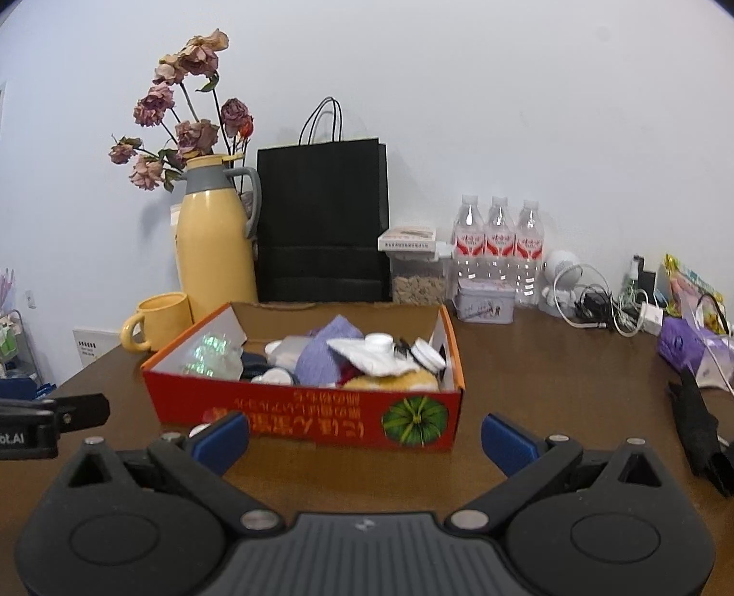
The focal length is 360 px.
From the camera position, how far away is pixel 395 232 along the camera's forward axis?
0.65m

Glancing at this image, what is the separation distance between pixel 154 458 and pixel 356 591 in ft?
0.20

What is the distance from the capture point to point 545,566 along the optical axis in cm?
3.7

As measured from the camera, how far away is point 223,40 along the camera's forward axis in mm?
434

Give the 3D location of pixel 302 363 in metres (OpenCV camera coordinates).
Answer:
(-0.075, 0.077, 0.409)

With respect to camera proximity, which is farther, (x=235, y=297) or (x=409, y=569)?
(x=235, y=297)

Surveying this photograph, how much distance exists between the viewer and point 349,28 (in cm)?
62.4

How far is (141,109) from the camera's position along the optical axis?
550mm

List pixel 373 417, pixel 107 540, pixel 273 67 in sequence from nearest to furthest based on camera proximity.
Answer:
pixel 107 540 → pixel 373 417 → pixel 273 67

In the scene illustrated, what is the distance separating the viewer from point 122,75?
2.403 ft

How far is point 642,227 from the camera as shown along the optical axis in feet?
2.05

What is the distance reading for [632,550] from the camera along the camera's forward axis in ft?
0.11

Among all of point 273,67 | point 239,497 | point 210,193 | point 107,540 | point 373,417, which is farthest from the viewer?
point 273,67

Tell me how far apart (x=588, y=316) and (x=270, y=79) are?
0.86m

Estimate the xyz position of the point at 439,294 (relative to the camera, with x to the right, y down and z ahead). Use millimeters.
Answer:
(131, -7, 637)

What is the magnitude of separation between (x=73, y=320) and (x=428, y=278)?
4.351ft

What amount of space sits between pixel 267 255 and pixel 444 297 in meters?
0.36

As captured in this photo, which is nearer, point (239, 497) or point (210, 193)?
point (239, 497)

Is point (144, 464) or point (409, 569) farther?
point (144, 464)

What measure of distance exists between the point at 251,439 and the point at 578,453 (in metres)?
0.32

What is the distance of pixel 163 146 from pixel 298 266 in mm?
543

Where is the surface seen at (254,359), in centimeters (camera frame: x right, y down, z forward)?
(-14.5, 7.8, 44.2)

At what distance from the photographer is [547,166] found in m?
0.65
